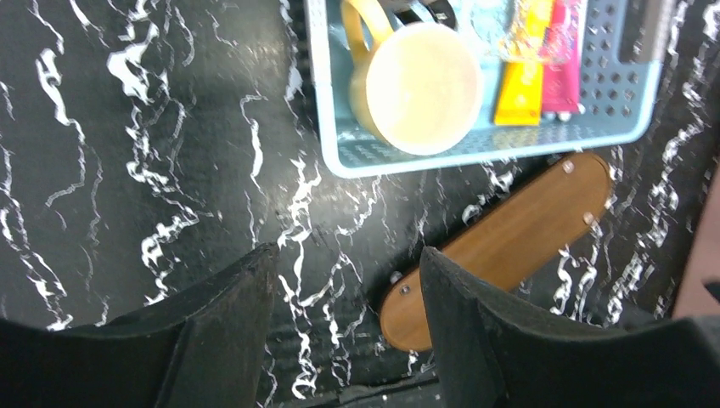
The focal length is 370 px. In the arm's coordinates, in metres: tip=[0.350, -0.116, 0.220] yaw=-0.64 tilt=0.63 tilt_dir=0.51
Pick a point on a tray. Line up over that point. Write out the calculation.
Tray: at (618, 85)
Going straight down, the gripper lands at: (286, 162)
Offset right in the picture ≈ 0.298 m
Offset up in the picture ≈ 0.070 m
Picture right, in the arm's axes = (cos(yaw), sin(yaw)) = (cos(-0.64), sin(-0.64)) = (0.802, -0.597)
Picture up, in the arm's axes = (-sin(yaw), cos(yaw)) = (0.597, 0.802)
Move = offset right * picture right + offset up * picture up = 0.298 * (0.802, -0.597) + 0.070 * (0.597, 0.802) = (0.281, -0.122) m
Goal = tip + move = (0.350, -0.116) + (0.281, -0.122) = (0.631, -0.238) m
Length of the move = sqrt(0.281^2 + (-0.122)^2) = 0.306 m
Lined up to begin with (within 0.02 m)? 0.306 >= 0.02, so no
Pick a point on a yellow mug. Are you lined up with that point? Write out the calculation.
Yellow mug: at (416, 80)
Going straight down, the gripper lands at: (286, 162)
Offset right in the picture ≈ 0.074 m
Offset up in the picture ≈ 0.069 m
Picture right, in the arm's axes = (cos(yaw), sin(yaw)) = (cos(-0.64), sin(-0.64)) = (0.802, -0.597)
Picture up, in the arm's axes = (-sin(yaw), cos(yaw)) = (0.597, 0.802)
Move = offset right * picture right + offset up * picture up = 0.074 * (0.802, -0.597) + 0.069 * (0.597, 0.802) = (0.101, 0.011) m
Goal = tip + move = (0.350, -0.116) + (0.101, 0.011) = (0.451, -0.105) m
Length of the move = sqrt(0.101^2 + 0.011^2) = 0.102 m
Lined up (within 0.02 m)? 0.102 >= 0.02, so no
